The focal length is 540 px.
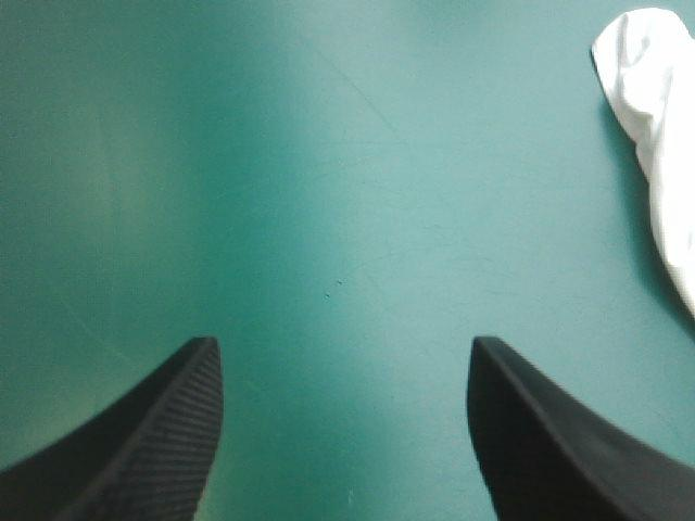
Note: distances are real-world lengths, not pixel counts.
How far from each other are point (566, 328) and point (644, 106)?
7.39 inches

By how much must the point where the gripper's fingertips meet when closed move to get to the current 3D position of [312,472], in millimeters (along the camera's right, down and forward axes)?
(-22, 127, 239)

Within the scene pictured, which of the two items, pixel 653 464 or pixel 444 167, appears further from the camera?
pixel 444 167

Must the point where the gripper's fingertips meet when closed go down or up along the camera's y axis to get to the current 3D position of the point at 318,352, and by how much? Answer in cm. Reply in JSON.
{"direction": "down", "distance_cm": 5.3}

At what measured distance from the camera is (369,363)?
0.381m

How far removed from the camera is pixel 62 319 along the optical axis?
399 mm

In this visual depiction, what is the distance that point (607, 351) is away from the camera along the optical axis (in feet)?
1.243

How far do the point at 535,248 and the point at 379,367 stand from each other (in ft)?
0.485

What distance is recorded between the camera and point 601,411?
36.6 centimetres

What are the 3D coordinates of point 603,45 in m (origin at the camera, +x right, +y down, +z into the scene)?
(0.219, -0.159, 0.457)

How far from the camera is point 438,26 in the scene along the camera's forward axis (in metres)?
0.475

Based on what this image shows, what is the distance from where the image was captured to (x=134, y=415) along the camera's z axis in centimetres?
8.4

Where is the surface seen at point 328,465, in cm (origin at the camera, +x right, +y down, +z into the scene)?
(-1.0, 15.4, 36.0)

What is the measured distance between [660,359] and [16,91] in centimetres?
55.2

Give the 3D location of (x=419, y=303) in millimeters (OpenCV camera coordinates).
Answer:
(56, 51, 394)

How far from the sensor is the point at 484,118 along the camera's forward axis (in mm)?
442

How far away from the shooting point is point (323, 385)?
1.236 ft

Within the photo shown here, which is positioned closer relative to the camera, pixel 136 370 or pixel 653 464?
pixel 653 464

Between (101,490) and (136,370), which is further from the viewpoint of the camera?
(136,370)

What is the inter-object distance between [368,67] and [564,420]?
16.42 inches

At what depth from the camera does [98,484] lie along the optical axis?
6.5cm

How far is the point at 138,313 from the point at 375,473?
8.01 inches

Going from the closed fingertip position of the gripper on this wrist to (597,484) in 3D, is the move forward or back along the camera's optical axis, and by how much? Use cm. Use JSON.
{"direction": "back", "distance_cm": 5.4}

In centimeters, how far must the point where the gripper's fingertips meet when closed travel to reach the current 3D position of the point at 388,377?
26.8

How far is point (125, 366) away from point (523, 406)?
0.356m
